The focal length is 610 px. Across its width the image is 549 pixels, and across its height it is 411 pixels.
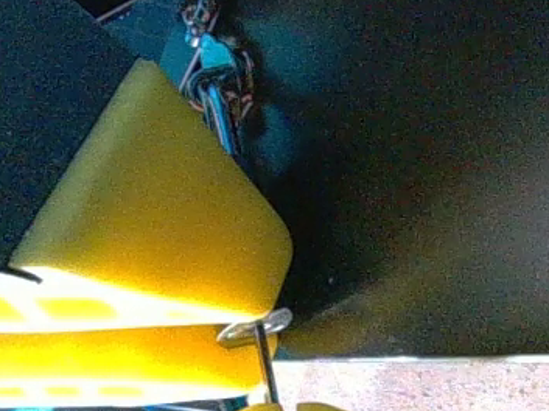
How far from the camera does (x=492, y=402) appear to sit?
11.67 inches

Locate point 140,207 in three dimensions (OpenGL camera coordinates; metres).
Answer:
(-0.017, 0.000, -0.080)

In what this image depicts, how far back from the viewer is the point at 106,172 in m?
0.08

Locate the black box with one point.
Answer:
(534, 66)

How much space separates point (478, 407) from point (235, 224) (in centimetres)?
26.1

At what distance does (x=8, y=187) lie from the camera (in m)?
0.07

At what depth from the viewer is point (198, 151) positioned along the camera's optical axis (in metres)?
0.09

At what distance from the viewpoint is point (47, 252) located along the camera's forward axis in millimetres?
72

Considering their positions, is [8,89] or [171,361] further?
[171,361]

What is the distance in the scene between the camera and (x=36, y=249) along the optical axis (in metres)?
0.07

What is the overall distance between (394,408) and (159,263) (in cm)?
33.5

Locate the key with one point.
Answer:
[268, 375]

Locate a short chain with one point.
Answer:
(204,24)

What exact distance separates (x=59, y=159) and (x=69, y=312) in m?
0.02

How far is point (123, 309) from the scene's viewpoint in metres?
0.08

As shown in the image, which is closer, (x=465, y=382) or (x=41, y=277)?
(x=41, y=277)

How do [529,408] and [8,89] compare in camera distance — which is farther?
[529,408]

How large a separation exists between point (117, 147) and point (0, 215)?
0.054 ft

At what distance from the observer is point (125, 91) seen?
83mm

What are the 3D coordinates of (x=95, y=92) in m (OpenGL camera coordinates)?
(-0.024, 0.015, -0.083)
